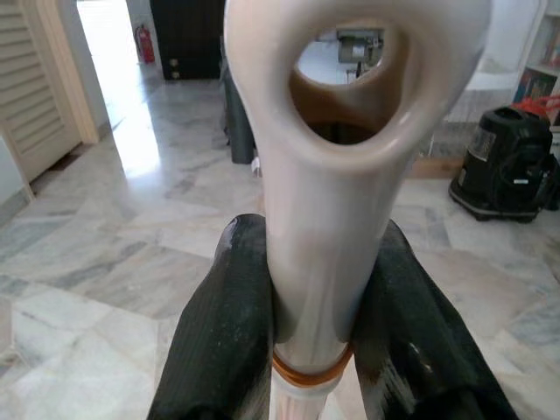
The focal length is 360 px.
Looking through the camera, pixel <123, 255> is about 125.2 centimeters away.
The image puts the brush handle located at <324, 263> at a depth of 6.2 centimeters.
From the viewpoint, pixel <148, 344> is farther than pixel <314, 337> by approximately 86.9 centimeters.
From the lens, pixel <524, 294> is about 108.2 centimeters away.
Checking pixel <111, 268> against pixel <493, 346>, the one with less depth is pixel <493, 346>.
